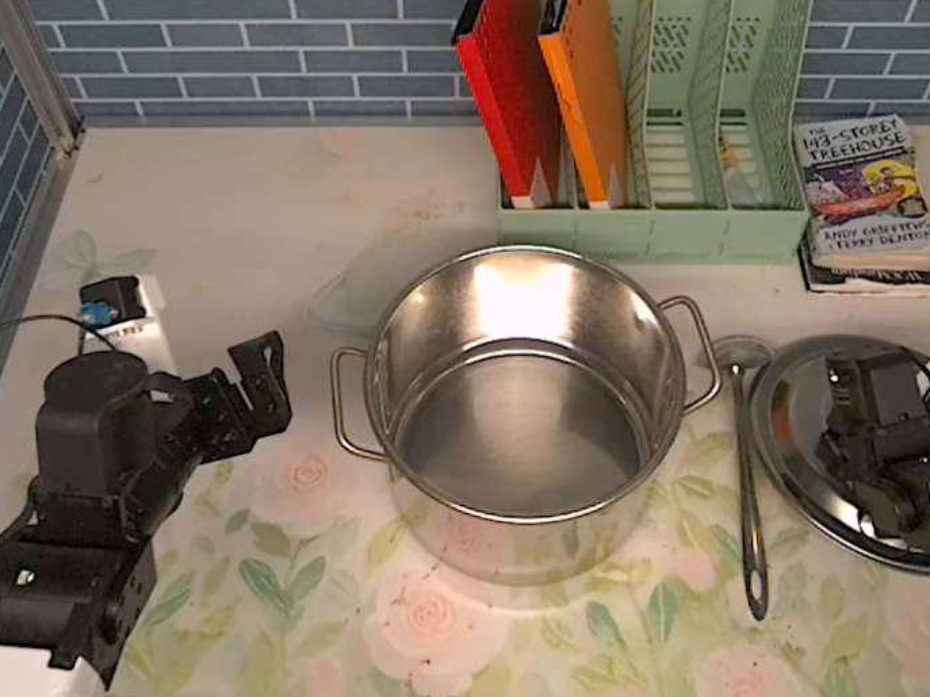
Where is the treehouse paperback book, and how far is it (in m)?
(868, 211), 1.089 m
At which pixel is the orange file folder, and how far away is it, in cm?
(574, 30), 90.5 cm
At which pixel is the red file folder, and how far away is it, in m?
(498, 35), 0.902 m
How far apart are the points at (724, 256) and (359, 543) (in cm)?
48.4
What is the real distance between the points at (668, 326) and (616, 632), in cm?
26.5
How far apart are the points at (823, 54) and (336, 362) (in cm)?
70.7
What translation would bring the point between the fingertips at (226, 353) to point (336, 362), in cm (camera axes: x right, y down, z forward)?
7.9, 1.2, 3.9
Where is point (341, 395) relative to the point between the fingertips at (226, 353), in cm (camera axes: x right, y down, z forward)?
8.7, 3.6, 1.9
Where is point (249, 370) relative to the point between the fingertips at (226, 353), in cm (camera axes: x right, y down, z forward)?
4.0, -0.1, -8.8
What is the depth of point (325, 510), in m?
0.915
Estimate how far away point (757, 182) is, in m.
1.175
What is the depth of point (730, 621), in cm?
85.4
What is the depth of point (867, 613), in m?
0.863
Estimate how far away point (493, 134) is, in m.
0.968
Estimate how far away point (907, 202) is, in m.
1.091
